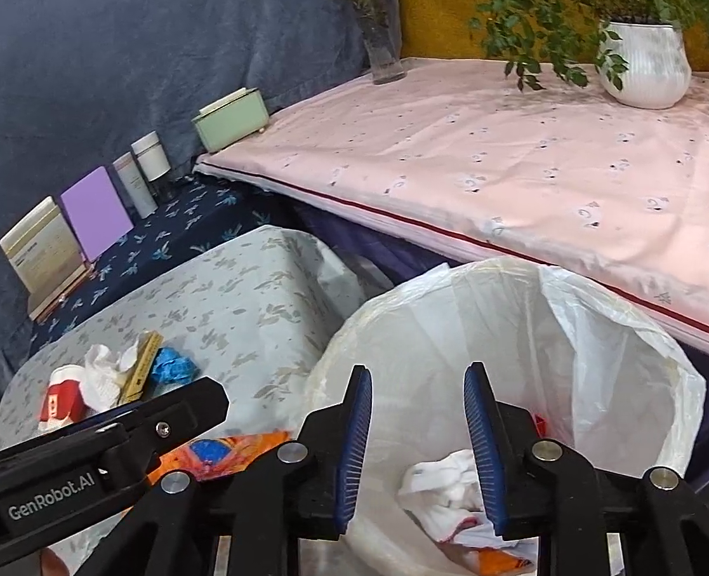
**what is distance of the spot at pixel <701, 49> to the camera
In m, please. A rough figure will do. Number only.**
0.42

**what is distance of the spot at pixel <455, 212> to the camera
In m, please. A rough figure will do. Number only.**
0.34

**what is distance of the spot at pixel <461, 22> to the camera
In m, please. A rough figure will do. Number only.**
0.88

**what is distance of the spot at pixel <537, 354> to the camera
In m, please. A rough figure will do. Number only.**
0.32

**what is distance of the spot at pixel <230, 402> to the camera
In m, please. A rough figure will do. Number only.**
0.31

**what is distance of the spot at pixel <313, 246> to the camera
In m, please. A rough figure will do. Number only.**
0.59

